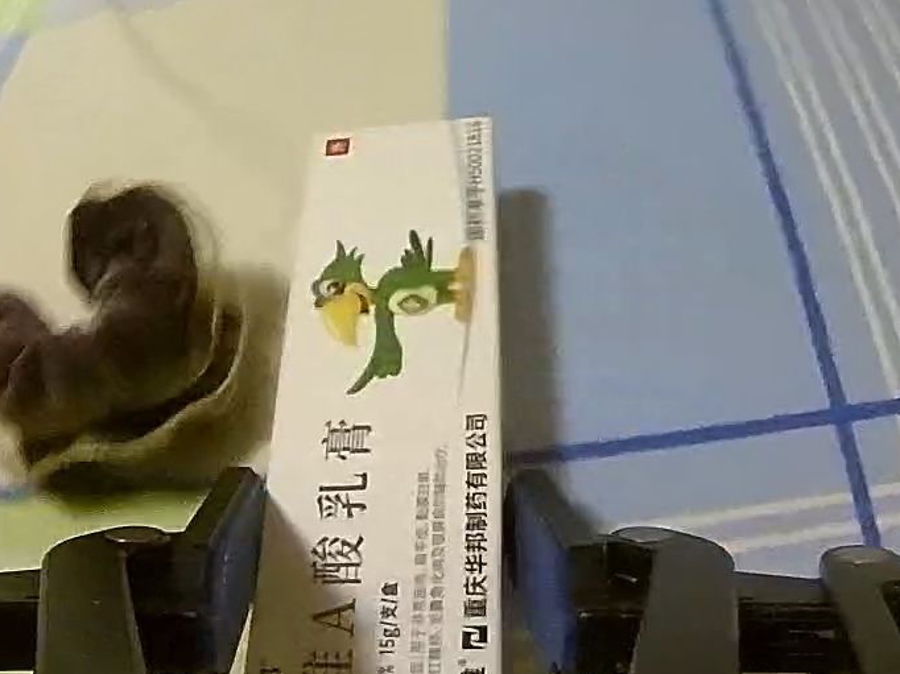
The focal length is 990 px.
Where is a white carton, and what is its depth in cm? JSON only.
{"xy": [375, 637], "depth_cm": 12.2}
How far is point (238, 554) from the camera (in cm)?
11.6
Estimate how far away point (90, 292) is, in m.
0.194
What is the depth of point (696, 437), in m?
0.178
